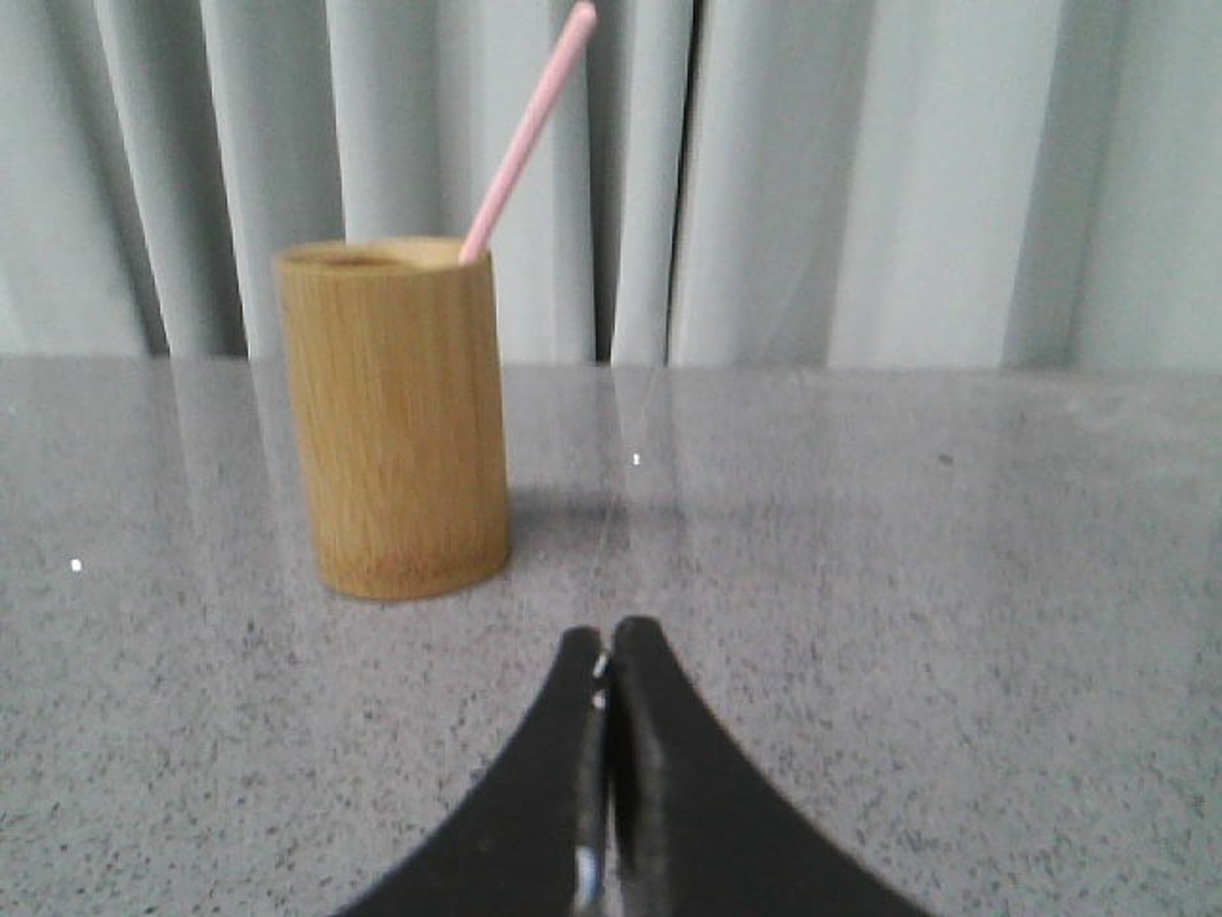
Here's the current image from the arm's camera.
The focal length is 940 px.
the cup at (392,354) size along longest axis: 146 millimeters.
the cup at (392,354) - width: 75 millimeters.
